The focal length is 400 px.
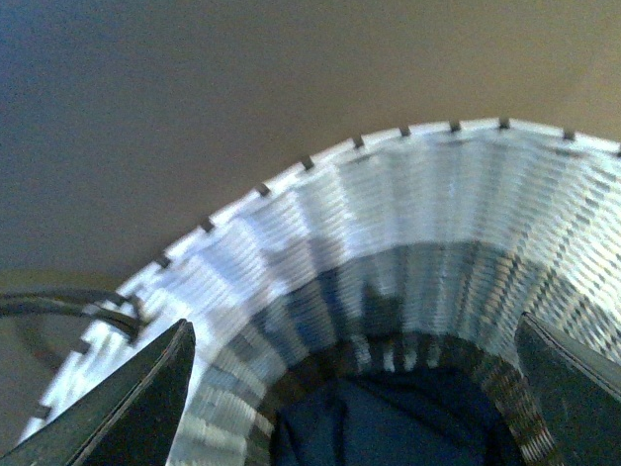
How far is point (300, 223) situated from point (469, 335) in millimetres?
250

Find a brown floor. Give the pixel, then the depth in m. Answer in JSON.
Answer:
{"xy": [243, 85], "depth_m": 0.224}

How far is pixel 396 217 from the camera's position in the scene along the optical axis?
0.325 meters

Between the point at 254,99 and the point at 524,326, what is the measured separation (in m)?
0.190

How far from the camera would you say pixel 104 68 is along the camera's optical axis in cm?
19.0

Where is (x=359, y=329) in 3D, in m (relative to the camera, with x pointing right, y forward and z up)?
(0.054, 0.433, -0.107)

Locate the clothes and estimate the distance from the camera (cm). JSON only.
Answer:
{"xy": [391, 426], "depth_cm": 43.8}

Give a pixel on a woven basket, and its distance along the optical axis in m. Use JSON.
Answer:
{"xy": [391, 204], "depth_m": 0.314}

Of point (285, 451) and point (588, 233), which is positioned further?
point (285, 451)

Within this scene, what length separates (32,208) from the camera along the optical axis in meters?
0.213

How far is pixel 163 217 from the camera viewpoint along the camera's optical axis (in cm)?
25.1

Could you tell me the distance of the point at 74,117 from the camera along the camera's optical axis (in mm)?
197

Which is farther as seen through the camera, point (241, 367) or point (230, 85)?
point (241, 367)

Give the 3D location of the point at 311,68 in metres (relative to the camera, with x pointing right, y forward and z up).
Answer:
(0.001, 0.235, 0.098)

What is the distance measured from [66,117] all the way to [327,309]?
10.90 inches

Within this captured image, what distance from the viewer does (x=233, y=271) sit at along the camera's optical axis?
0.967 feet

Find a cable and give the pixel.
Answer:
(54,306)

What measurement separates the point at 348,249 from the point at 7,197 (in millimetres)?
237

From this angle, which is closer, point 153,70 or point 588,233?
point 153,70

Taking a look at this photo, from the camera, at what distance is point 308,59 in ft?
0.757

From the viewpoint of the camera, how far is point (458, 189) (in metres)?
0.308
